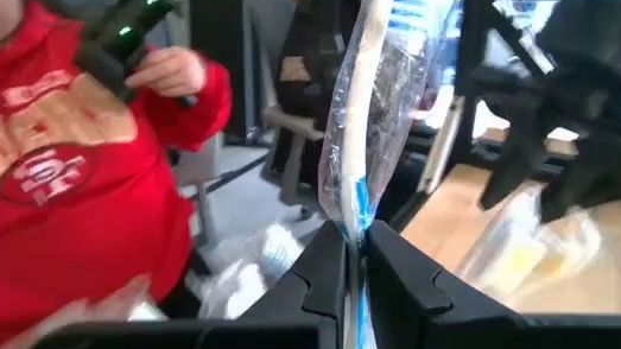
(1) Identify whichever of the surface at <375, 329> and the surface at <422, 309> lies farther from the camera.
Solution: The surface at <375, 329>.
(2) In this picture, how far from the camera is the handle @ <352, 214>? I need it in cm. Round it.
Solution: 10 centimetres.
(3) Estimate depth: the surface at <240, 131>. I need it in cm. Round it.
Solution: 280 centimetres.
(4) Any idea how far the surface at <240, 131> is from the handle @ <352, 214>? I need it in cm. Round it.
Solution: 277 centimetres.
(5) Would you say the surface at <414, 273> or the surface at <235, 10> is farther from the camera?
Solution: The surface at <235, 10>.
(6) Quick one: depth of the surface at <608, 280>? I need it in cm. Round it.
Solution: 38 centimetres.
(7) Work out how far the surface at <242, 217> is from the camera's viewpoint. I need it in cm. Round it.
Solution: 197 centimetres.
